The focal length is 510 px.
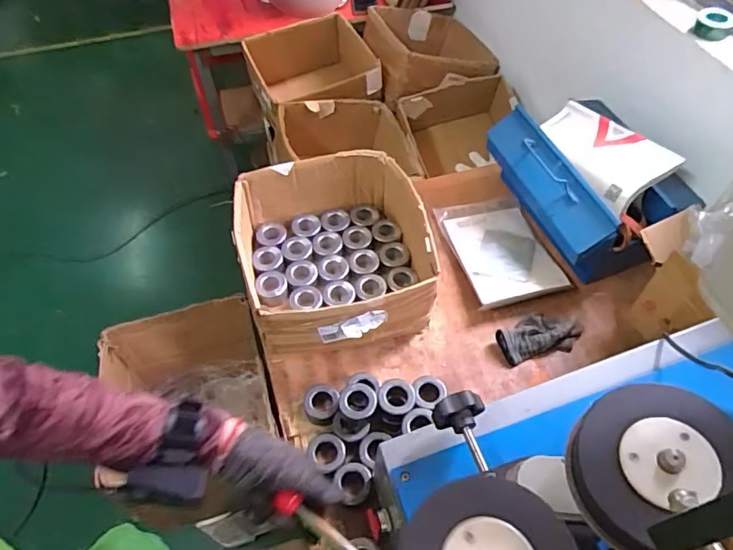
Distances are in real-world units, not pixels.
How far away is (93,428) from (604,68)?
1.675m

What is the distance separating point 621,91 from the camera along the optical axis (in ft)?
5.179

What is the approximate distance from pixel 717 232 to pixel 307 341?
0.676 m

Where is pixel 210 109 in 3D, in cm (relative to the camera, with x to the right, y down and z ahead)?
(-50.5, -53.7, 165.2)

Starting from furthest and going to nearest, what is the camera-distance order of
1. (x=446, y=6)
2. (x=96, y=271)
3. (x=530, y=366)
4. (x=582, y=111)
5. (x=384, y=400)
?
(x=96, y=271) > (x=446, y=6) > (x=582, y=111) > (x=530, y=366) > (x=384, y=400)

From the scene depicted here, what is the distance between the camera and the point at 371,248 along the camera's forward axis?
1052mm

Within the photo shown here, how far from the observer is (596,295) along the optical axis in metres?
1.024

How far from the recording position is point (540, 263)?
1.005 meters

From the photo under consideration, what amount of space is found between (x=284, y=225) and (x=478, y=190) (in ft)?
1.485

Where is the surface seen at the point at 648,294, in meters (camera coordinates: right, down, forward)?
(0.485, 0.034, 0.877)

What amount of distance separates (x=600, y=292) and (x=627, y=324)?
0.099m

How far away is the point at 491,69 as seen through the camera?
1.399 metres

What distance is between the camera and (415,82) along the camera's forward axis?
1.421 meters

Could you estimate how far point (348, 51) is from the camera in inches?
59.55

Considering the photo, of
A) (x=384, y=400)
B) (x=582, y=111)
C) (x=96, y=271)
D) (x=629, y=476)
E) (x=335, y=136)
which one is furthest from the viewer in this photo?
(x=96, y=271)

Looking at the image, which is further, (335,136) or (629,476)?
(335,136)

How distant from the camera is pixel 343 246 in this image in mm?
1050

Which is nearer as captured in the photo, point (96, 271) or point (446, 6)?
point (446, 6)

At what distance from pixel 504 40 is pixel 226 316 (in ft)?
4.256

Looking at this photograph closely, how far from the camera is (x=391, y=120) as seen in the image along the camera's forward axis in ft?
4.507

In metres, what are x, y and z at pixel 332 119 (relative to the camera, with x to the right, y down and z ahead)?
(-0.092, -0.424, 1.390)

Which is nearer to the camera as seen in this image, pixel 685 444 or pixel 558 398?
pixel 685 444

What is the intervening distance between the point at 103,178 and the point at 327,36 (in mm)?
1216
